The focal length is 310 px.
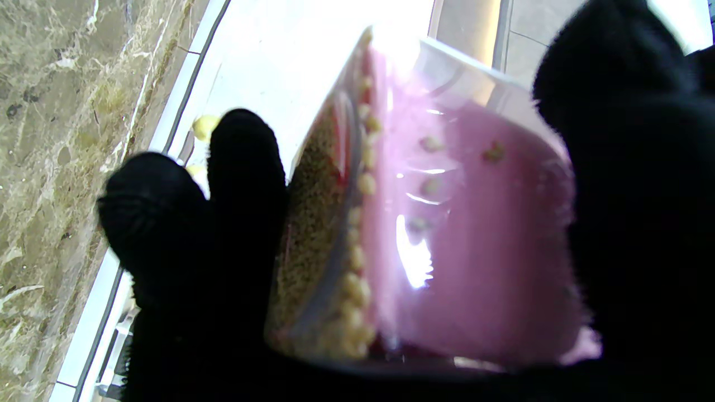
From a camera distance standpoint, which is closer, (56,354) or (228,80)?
(56,354)

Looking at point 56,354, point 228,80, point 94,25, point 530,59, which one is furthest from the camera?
point 530,59

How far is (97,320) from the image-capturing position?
0.393 m

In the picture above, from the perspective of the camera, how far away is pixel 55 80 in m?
0.243

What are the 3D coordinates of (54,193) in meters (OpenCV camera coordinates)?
(-0.272, -0.006, 0.280)

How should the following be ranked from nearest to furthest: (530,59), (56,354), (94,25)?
(94,25) → (56,354) → (530,59)

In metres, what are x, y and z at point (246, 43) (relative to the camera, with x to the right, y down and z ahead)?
(-0.163, -0.252, 0.491)

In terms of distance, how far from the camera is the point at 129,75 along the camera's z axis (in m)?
0.344

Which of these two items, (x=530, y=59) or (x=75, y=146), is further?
(x=530, y=59)

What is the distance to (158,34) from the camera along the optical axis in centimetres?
38.1

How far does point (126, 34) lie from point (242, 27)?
0.219 m

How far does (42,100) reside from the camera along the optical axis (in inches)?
9.31

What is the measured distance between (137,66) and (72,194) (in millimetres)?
162

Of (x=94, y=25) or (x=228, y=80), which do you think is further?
(x=228, y=80)

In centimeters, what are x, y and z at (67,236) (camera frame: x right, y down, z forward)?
(-29.2, 3.8, 31.5)

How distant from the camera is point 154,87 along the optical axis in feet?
1.347

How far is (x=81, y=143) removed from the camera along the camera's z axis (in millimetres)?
298

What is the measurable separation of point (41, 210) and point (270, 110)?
0.290 meters

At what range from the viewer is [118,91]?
0.333 m

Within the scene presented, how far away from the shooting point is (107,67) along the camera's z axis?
303 mm

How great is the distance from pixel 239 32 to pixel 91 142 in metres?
0.297

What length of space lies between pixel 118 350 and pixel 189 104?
358 mm

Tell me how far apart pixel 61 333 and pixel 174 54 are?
39.0cm
